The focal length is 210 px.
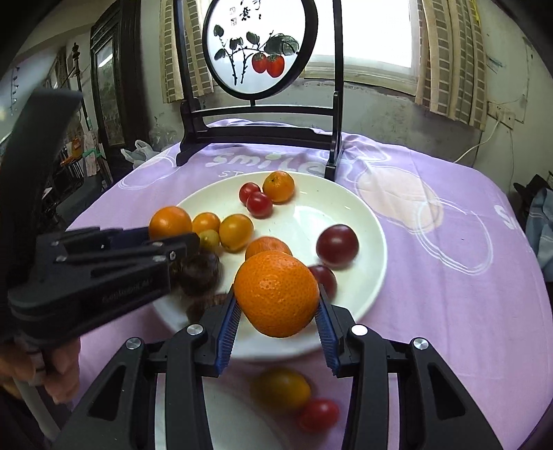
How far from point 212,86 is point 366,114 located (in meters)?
0.782

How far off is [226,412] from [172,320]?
3.44 inches

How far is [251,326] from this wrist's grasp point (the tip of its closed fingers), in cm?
6.2

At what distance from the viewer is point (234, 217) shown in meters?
0.222

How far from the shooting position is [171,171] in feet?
1.348

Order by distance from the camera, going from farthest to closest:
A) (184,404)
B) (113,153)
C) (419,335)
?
(113,153) > (419,335) > (184,404)

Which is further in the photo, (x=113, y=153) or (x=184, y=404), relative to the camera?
(x=113, y=153)

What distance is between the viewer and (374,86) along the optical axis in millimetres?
688

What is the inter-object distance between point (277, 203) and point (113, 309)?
9.78 inches

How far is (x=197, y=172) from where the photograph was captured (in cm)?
37.9

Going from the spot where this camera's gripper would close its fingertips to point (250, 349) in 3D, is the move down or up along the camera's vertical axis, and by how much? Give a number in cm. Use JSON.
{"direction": "down", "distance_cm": 4.4}

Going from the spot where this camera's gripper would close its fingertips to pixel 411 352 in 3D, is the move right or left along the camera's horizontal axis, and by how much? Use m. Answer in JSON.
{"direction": "right", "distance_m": 0.049}

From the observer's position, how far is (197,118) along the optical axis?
44.1 cm

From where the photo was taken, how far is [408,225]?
247mm

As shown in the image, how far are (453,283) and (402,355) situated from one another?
190 mm

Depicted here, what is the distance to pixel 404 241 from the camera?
0.230 meters

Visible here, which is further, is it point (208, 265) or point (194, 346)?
point (208, 265)

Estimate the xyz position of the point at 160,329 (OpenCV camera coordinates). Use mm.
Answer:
(-114, 91, 170)

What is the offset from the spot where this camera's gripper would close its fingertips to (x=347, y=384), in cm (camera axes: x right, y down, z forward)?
(5.4, 8.1, 0.3)

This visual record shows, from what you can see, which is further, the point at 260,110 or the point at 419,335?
the point at 260,110

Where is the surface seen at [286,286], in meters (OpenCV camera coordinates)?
(0.004, 0.023, 0.094)

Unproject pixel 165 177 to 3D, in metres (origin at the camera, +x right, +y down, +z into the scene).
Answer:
(-0.234, -0.122, 0.387)

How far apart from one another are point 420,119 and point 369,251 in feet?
2.970

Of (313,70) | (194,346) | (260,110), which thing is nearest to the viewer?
(194,346)

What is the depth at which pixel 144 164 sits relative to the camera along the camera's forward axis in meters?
0.433

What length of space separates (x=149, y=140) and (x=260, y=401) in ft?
5.524

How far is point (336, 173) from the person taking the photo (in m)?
0.348
